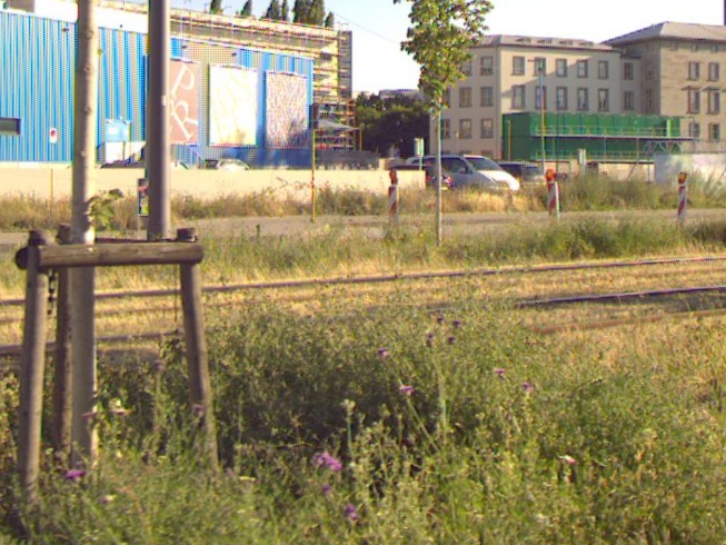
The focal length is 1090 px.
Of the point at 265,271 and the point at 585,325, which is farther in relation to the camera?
the point at 265,271

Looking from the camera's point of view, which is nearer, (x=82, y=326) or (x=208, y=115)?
(x=82, y=326)

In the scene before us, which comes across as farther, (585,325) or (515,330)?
(585,325)

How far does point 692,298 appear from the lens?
1221cm

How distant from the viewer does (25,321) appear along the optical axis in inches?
393

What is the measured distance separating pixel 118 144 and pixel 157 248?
52909 mm

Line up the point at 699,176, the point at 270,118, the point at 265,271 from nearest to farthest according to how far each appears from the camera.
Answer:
the point at 265,271 → the point at 699,176 → the point at 270,118

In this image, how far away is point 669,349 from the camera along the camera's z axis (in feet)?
29.2

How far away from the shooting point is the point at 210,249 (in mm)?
15904

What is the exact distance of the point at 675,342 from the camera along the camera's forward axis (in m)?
8.49

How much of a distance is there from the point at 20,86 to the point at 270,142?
1989 centimetres

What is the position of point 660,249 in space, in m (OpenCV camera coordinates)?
(4.93, -0.41, 18.77)

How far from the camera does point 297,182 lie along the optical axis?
35844mm

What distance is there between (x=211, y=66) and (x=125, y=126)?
769 cm

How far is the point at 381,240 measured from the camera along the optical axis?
1854 centimetres

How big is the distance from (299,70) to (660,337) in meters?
60.6

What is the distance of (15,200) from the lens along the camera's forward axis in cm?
2769

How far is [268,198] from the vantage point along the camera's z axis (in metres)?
33.3

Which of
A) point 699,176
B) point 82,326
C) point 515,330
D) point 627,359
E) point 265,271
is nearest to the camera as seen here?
point 515,330

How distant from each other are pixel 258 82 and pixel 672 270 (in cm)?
5167

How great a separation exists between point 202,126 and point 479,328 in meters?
57.1

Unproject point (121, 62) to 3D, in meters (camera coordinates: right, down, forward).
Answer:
(-12.44, -10.31, 54.64)

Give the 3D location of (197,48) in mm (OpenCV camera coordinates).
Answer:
(-9295, -12017, 59811)
